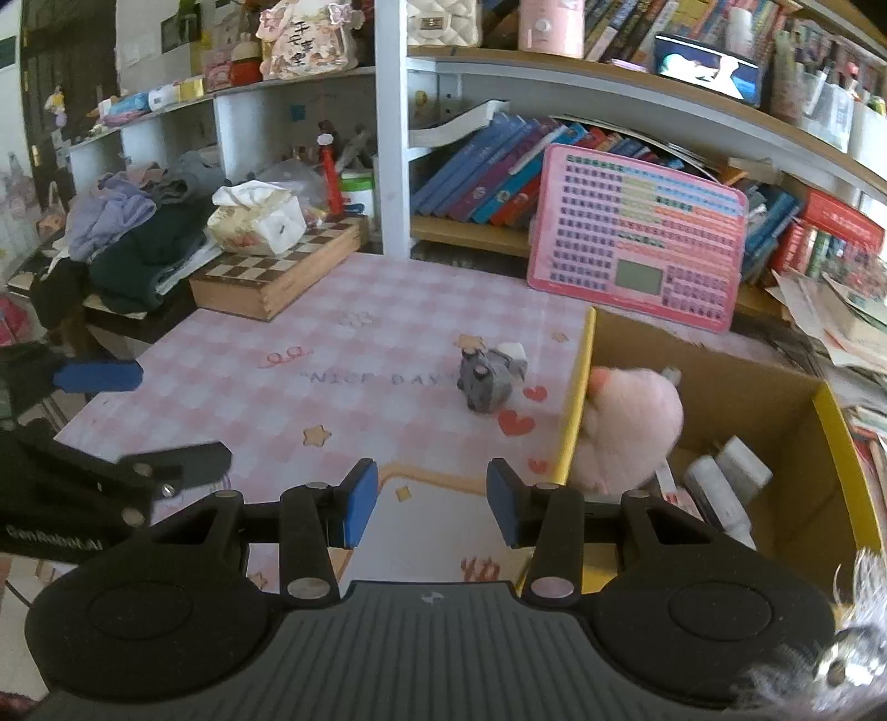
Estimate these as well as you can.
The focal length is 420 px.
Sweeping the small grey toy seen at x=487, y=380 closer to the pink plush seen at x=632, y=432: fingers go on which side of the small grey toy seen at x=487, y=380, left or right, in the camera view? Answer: left
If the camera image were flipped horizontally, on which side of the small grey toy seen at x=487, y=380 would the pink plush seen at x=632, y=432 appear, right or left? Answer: left
